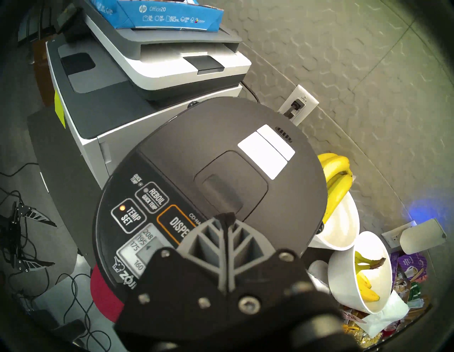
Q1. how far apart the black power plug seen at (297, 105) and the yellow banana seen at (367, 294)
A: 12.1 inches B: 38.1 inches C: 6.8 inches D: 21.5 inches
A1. D: 21.5 inches

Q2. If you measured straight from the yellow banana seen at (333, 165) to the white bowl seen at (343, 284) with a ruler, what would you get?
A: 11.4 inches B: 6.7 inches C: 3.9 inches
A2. A: 11.4 inches

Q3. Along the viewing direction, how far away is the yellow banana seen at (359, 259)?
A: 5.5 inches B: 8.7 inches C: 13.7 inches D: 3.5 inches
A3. C: 13.7 inches

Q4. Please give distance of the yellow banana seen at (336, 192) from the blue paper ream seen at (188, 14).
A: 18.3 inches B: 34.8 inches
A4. A: 18.3 inches

